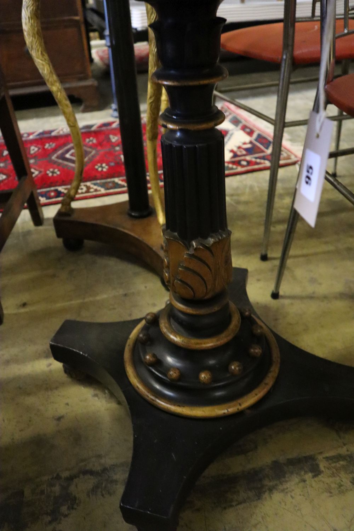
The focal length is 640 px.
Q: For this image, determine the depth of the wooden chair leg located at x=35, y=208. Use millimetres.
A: That's 1519 mm.
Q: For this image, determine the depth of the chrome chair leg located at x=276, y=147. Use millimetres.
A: That's 1205 mm.
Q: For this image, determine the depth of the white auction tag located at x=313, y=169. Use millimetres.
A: That's 726 mm.
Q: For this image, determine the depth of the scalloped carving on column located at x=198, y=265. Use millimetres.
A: That's 865 mm.
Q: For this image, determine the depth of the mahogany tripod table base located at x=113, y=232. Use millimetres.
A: That's 1317 mm.
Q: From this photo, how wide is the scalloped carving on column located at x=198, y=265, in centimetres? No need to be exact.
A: About 9 cm across.
